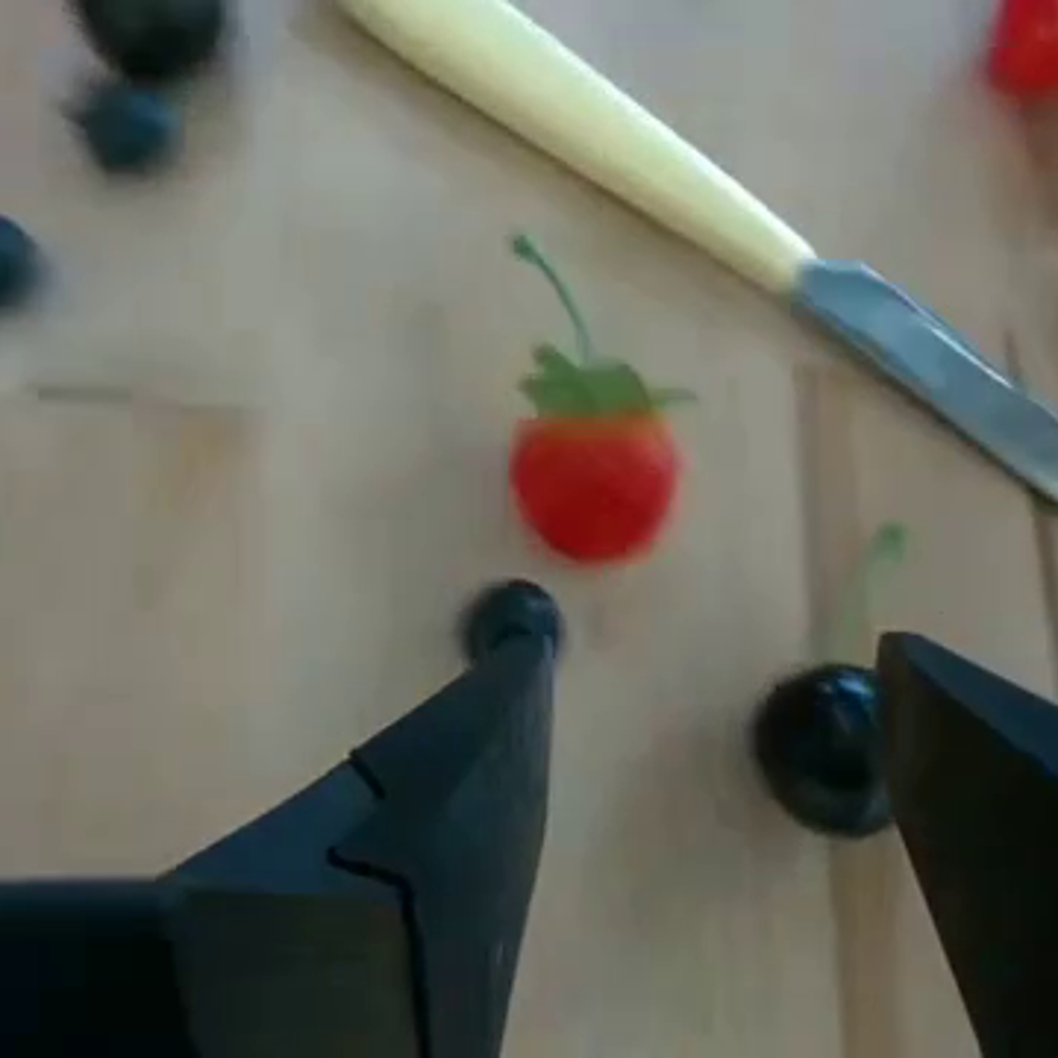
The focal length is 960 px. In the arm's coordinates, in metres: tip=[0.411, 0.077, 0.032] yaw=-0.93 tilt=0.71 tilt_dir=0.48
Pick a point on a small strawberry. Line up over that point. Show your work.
Small strawberry: at (595, 480)
Going straight down, the gripper lands at: (675, 728)
Offset right in the image ≈ -0.015 m
Offset up in the image ≈ 0.034 m
Image right, in the arm's axes = (cos(yaw), sin(yaw)) = (cos(-0.93), sin(-0.93)) = (0.598, -0.802)
Image up, in the arm's axes = (-sin(yaw), cos(yaw)) = (0.802, 0.598)
Move = offset right · image right + offset up · image up = -0.015 · (0.598, -0.802) + 0.034 · (0.802, 0.598) = (0.018, 0.032) m
Target = tip + move = (0.411, 0.077) + (0.018, 0.032) = (0.429, 0.109) m
Length of the move = √(0.018² + 0.032²) = 0.037 m
Lined up before the move (within 0.02 m)? 0.037 ≥ 0.02, so no
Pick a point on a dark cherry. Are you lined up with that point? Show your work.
Dark cherry: at (821, 736)
Going straight down, the gripper lands at: (675, 728)
Offset right in the image ≈ 0.018 m
Offset up in the image ≈ -0.003 m
Image right, in the arm's axes = (cos(yaw), sin(yaw)) = (cos(-0.93), sin(-0.93)) = (0.598, -0.802)
Image up, in the arm's axes = (-sin(yaw), cos(yaw)) = (0.802, 0.598)
Move = offset right · image right + offset up · image up = 0.018 · (0.598, -0.802) + (-0.003) · (0.802, 0.598) = (0.008, -0.016) m
Target = tip + move = (0.411, 0.077) + (0.008, -0.016) = (0.419, 0.061) m
Length of the move = √(0.008² + (-0.016)²) = 0.018 m
Lined up (within 0.02 m)? 0.018 < 0.02, so yes
